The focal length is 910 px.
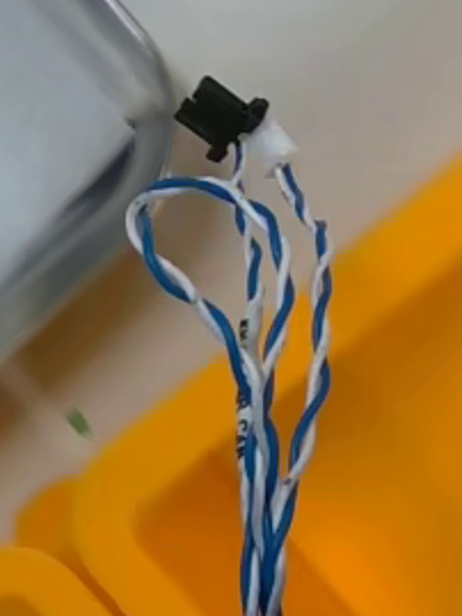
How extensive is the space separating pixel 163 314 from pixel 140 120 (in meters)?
0.060

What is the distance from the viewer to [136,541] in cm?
21.8

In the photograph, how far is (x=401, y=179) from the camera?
25.6cm

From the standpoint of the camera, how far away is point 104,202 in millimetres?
258

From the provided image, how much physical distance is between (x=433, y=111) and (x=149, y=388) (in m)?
0.119

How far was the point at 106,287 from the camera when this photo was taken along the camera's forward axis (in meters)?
0.280

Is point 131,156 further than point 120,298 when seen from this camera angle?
No

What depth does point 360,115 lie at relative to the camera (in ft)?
0.837

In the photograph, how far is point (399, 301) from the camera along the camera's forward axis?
0.667 feet

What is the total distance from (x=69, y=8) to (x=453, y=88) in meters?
0.108

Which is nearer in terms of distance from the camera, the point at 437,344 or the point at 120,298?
the point at 437,344

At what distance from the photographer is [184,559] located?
23.0 cm

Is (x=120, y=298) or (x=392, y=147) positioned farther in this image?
(x=120, y=298)

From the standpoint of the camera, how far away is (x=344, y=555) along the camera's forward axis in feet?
0.907

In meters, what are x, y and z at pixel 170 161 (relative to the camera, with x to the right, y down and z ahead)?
(-0.018, -0.043, 0.268)

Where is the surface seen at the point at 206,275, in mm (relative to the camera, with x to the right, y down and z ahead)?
(-7, -10, 273)

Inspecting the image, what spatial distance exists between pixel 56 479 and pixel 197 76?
0.444 ft

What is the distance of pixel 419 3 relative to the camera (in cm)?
24.7

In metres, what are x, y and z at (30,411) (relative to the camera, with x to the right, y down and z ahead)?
(-0.064, 0.033, 0.292)

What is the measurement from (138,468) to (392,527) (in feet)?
0.312

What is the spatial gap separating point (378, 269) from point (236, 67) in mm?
88
